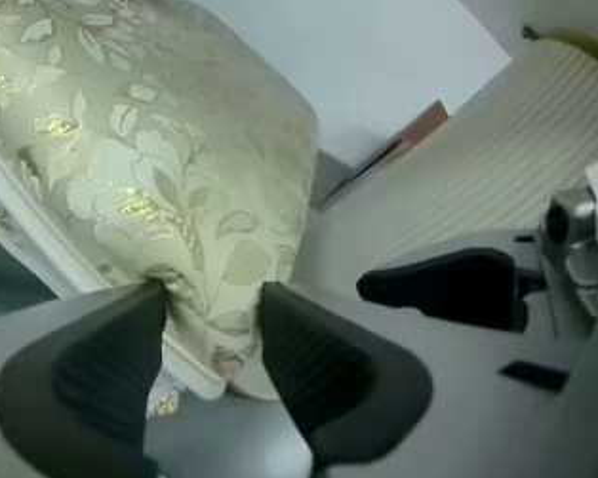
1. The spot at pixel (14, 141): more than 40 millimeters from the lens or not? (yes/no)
Yes
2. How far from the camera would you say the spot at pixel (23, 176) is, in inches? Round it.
3
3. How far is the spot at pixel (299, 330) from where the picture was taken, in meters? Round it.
0.11
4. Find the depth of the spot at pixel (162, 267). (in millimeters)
111
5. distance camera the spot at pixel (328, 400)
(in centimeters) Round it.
10
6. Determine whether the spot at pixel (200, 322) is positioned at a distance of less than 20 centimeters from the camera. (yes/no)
Yes
